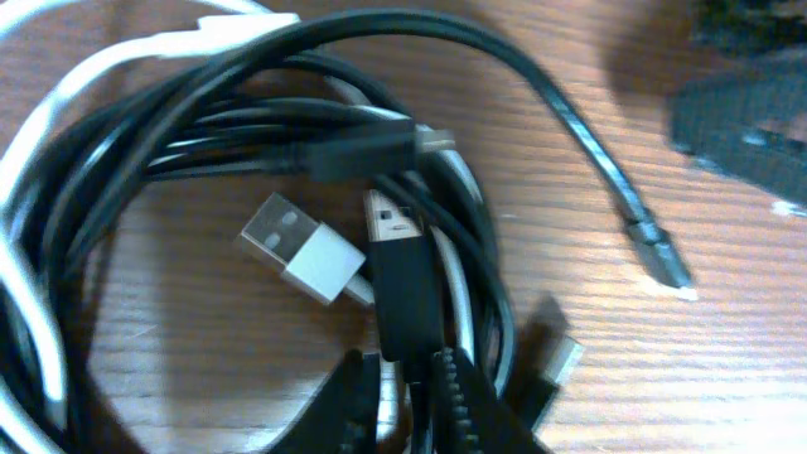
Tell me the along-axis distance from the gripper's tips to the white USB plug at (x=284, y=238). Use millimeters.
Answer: 12 mm
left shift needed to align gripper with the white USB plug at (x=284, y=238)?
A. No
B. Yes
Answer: B
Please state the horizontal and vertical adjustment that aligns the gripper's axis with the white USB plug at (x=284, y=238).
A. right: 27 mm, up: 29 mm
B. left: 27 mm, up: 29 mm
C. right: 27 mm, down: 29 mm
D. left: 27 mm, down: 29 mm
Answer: B
